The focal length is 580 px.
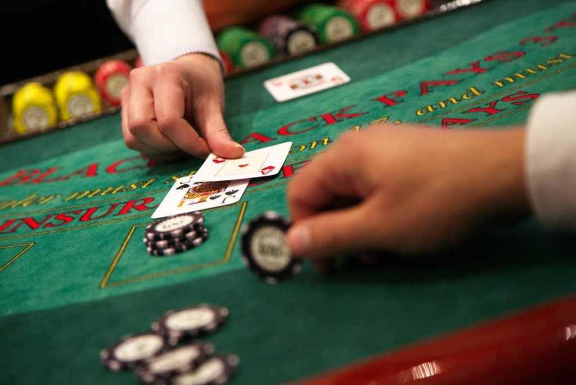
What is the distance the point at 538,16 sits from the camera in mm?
2396

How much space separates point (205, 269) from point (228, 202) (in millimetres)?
335

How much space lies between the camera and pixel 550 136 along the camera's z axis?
0.87 metres

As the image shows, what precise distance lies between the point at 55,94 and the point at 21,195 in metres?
1.52

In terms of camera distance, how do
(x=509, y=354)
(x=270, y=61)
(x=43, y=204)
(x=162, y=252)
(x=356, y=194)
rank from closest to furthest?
(x=509, y=354), (x=356, y=194), (x=162, y=252), (x=43, y=204), (x=270, y=61)

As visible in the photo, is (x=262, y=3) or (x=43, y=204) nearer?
(x=43, y=204)

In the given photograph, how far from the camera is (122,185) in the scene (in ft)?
6.35

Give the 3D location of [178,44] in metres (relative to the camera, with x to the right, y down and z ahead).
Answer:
(-0.46, -0.62, 2.40)

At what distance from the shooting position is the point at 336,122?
1941 millimetres

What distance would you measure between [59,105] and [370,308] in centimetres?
296

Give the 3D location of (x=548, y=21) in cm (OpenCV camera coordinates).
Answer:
(104, -68, 229)

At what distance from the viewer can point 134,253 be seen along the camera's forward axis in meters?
1.40

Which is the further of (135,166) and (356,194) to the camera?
(135,166)

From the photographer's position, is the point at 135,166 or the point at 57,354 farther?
the point at 135,166

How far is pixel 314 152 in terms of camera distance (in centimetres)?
172

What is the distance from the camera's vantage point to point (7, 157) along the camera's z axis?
2.82 m

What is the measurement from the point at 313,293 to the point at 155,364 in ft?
0.96

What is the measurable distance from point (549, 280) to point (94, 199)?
146 cm

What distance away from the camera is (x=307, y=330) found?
926 millimetres

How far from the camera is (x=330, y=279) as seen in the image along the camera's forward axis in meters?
1.05

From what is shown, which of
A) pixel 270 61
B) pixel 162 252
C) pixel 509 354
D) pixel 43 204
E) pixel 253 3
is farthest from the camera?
pixel 253 3

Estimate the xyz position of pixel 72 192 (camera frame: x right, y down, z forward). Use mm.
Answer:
(-761, 0, 2035)

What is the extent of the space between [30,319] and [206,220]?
0.46 metres
